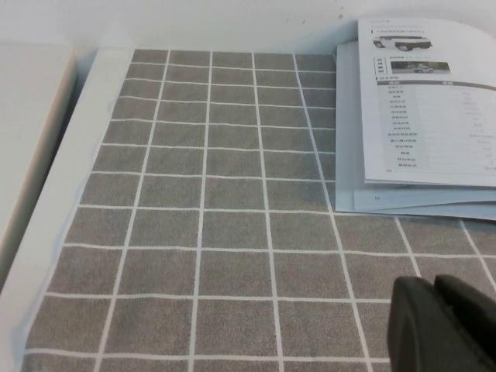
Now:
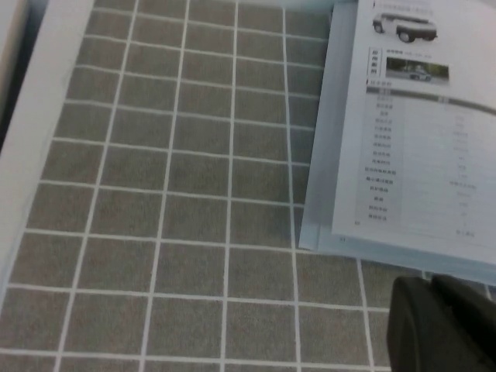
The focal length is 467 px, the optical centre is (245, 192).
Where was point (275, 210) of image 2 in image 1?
[308, 185]
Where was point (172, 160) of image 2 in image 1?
[208, 154]
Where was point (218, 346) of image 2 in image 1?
[269, 286]
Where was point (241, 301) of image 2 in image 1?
[286, 251]
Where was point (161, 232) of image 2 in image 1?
[203, 204]
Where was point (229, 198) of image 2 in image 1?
[264, 178]
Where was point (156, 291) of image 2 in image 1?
[203, 246]
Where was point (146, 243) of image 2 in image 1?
[190, 212]
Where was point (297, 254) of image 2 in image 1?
[336, 216]
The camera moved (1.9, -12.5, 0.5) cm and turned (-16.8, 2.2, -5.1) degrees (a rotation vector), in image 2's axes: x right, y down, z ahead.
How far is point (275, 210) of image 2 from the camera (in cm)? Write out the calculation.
In image 1: (308, 185)
Lens distortion: small
Without the rotation = (308, 185) rotated by (16.8, -2.2, 5.1) degrees = (299, 49)
Disparity in y = 49 - 210 = -161 px
Pixels from centre = 49 - 192 = -143 px
Depth = (focal length · move down - pixels from centre · move ahead) / disparity = (467 · (-12.5) - (-143) · 0.5) / (-161) = (-5837.5 - (-71.5)) / (-161) = -5766 / (-161) = 35.8 cm
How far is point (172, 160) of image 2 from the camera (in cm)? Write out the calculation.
In image 1: (208, 154)
Lens distortion: small
Without the rotation = (208, 154) rotated by (16.8, -2.2, 5.1) degrees = (197, 4)
Disparity in y = 4 - 160 = -156 px
Pixels from centre = 4 - 192 = -188 px
Depth = (focal length · move down - pixels from centre · move ahead) / disparity = (467 · (-12.5) - (-188) · 0.5) / (-156) = (-5837.5 - (-94)) / (-156) = -5743.5 / (-156) = 36.8 cm
